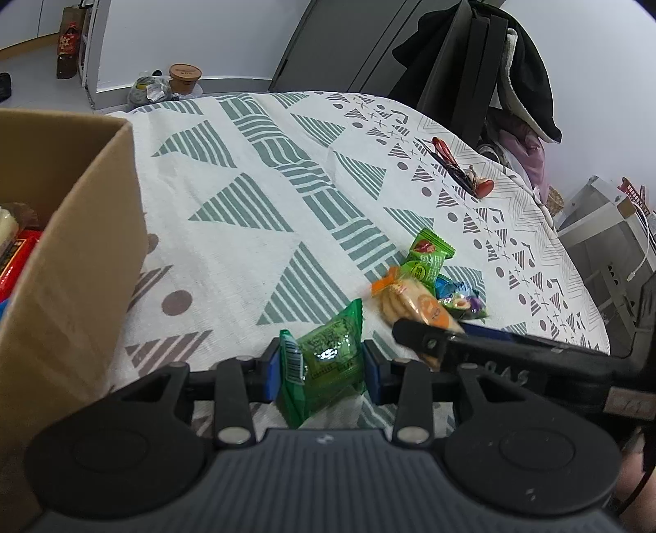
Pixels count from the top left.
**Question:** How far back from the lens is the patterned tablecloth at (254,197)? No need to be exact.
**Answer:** 23 centimetres

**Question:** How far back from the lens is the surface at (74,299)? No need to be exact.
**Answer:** 7 centimetres

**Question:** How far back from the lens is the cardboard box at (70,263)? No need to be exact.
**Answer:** 7 centimetres

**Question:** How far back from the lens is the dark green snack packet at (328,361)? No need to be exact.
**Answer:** 13 centimetres

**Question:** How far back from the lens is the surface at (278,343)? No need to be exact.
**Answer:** 14 centimetres

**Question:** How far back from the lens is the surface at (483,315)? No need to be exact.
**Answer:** 27 centimetres

